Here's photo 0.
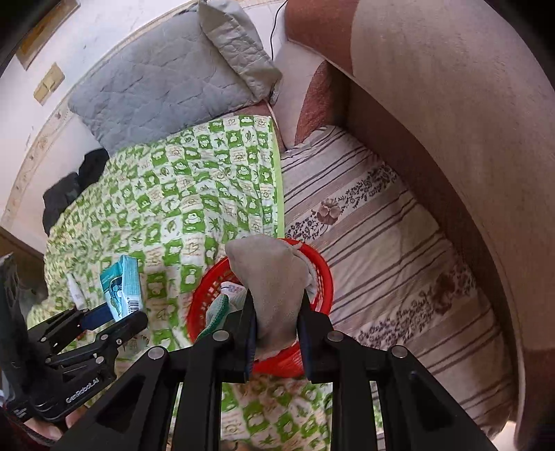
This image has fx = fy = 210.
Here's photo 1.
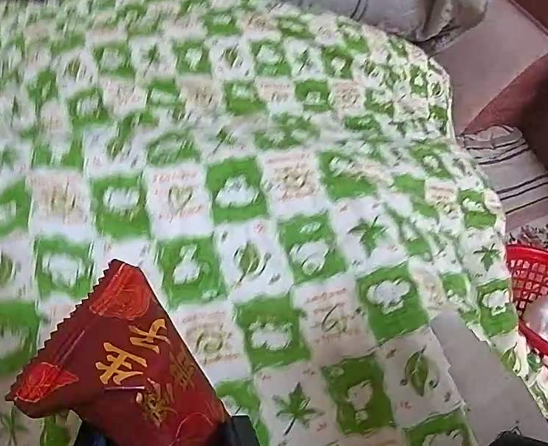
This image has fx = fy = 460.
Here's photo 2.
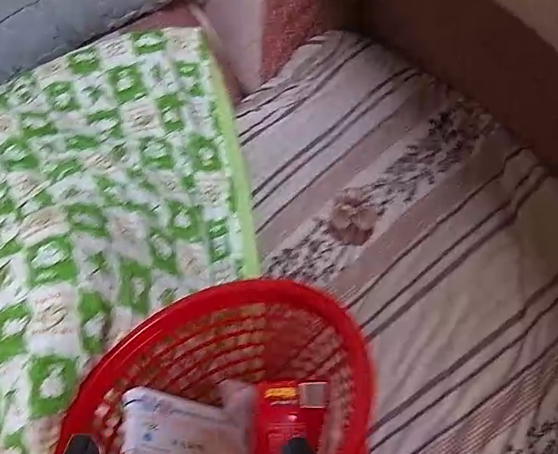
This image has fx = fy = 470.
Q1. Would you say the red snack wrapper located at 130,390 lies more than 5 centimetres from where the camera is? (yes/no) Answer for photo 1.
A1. yes

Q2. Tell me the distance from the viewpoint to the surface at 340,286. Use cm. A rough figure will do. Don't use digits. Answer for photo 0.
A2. thirty-six centimetres

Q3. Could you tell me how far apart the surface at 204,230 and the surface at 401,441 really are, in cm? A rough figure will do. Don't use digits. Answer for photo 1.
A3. seventeen centimetres

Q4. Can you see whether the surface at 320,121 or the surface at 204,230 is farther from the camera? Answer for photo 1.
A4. the surface at 320,121

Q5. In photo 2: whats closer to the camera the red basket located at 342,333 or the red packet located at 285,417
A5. the red basket

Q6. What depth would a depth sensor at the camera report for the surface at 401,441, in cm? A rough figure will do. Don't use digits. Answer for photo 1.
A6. twenty-two centimetres

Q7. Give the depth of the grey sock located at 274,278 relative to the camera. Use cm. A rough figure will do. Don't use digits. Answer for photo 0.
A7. eleven centimetres

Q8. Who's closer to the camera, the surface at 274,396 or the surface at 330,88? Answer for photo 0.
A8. the surface at 274,396

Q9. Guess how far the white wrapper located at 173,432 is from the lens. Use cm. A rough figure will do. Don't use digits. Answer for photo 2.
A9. twenty-nine centimetres

